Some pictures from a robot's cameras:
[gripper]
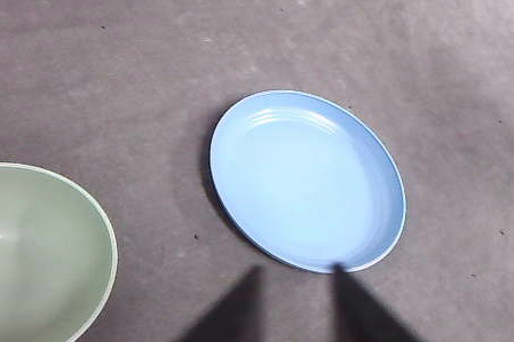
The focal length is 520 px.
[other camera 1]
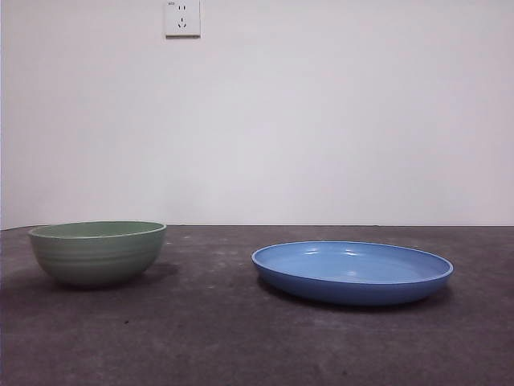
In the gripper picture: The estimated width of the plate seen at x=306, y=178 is 20 cm.
